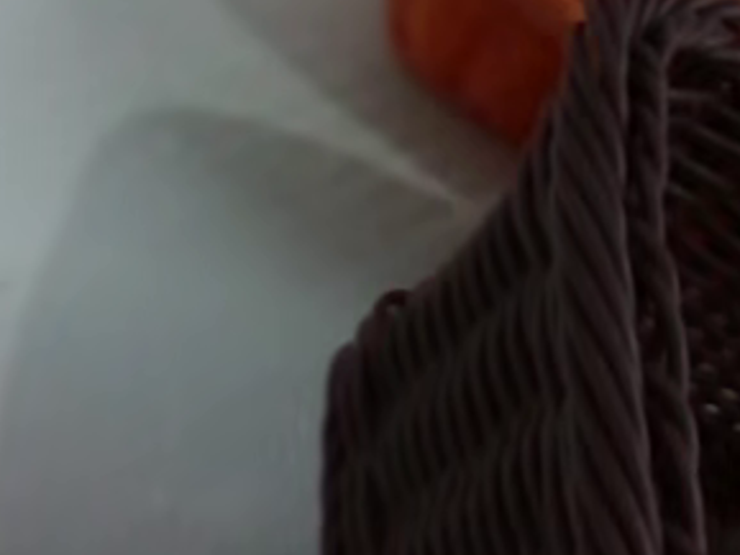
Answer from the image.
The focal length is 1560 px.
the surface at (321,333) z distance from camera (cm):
40
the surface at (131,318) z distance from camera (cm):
38
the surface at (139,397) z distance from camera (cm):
37
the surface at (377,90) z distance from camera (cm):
45
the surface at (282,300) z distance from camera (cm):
40
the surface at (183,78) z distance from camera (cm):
42
